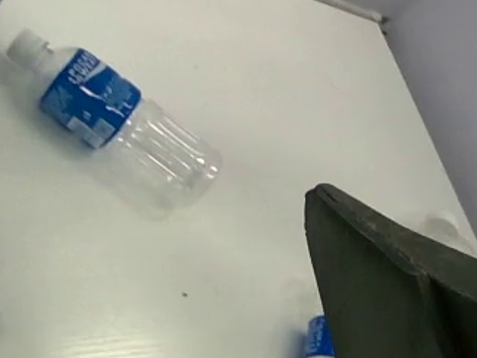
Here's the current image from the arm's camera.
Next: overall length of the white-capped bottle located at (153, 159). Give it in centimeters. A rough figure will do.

Somewhere around 22 cm.

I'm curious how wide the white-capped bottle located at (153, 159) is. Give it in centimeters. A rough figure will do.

Roughly 7 cm.

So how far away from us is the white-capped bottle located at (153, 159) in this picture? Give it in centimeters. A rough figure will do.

Around 54 cm.

